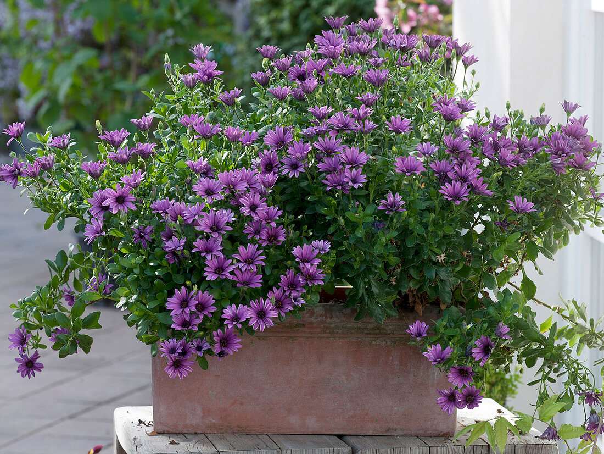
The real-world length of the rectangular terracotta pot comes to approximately 0.45 m.
